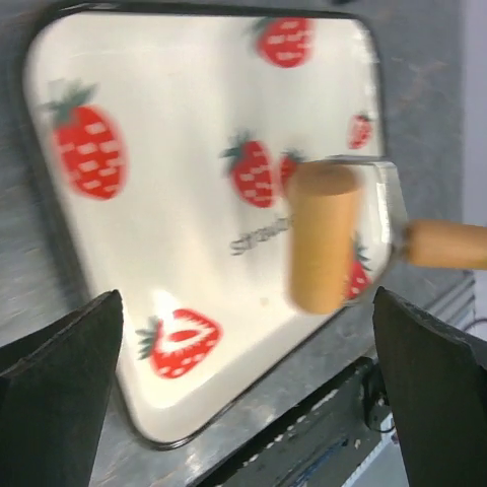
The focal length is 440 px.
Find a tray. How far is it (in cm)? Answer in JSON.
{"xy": [186, 98], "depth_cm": 28.4}
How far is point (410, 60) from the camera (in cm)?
53.1
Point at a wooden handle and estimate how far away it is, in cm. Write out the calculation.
Position in the image: (451, 246)
Endpoints: (484, 269), (486, 227)
Size in the image = √((486 − 484)² + (269 − 227)²) = 42 px
True size ≈ 2.4 cm
Depth = focal length × true size / size in the image = 440 × 2.4 / 42 = 25.1 cm
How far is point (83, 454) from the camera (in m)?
0.113
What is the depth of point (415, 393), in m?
0.110
